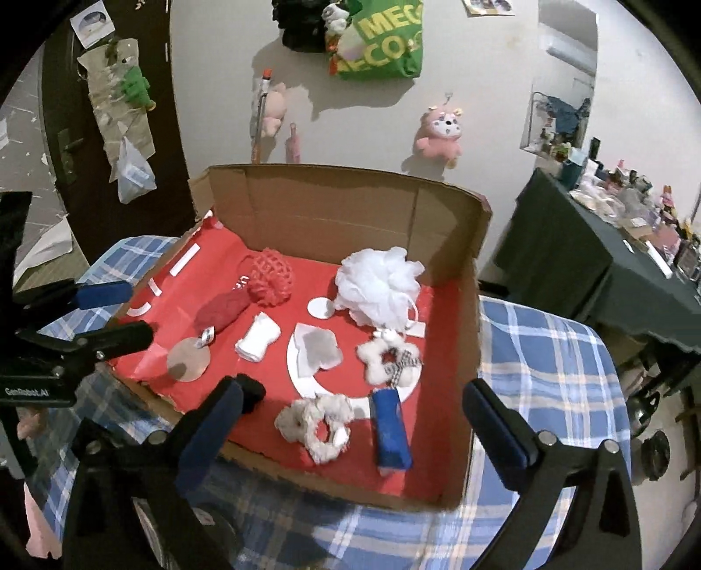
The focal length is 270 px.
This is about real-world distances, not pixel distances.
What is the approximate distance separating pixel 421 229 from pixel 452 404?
0.187 m

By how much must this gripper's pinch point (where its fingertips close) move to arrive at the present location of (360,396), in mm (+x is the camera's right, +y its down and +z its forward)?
(7, 49, 111)

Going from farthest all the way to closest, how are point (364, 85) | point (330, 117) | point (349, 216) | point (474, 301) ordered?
point (330, 117), point (364, 85), point (349, 216), point (474, 301)

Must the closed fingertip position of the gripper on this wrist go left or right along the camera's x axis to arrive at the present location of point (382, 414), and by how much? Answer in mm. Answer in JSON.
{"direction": "right", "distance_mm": 25}

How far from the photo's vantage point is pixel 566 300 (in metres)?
0.586

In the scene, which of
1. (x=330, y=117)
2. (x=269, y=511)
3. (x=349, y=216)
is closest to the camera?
(x=269, y=511)

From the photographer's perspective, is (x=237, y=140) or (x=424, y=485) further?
(x=237, y=140)

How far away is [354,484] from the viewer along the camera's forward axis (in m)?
0.183

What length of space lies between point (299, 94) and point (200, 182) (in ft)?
3.103

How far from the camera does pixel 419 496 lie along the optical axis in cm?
17.1

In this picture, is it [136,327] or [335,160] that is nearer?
[136,327]

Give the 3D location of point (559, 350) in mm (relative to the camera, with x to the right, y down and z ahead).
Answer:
(268, 59, 266)

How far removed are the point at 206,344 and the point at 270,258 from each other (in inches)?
4.58

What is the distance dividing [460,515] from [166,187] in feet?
5.748

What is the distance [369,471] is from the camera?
191mm

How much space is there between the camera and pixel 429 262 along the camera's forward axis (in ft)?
1.029

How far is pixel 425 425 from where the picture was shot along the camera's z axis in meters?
0.216

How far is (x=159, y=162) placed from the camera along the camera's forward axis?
3.433ft

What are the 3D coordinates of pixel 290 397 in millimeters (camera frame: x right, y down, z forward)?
(-56, 87, 235)

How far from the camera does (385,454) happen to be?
0.623 feet

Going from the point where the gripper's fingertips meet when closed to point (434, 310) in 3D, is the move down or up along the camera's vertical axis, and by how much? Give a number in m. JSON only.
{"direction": "up", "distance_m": 0.030}

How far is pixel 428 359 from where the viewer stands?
0.265 m

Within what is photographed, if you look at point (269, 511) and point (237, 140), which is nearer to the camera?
point (269, 511)

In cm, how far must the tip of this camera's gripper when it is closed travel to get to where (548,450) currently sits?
9.4

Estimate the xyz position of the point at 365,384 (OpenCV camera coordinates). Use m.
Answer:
(0.014, 0.076, 0.248)

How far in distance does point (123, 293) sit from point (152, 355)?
11.4cm

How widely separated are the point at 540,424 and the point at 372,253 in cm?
25.8
